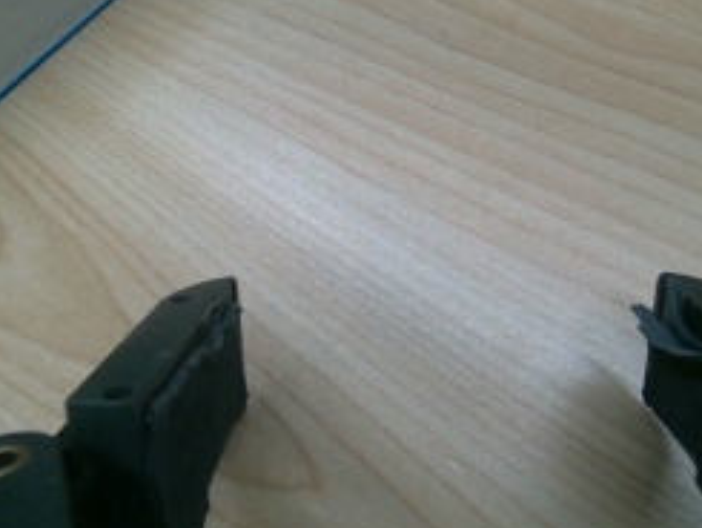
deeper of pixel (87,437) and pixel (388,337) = pixel (388,337)
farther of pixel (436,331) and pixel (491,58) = pixel (491,58)
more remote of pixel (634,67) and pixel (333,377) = pixel (634,67)
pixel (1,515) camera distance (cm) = 5.5
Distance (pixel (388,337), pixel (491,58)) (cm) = 7.7
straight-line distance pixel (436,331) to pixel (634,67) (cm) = 8.6
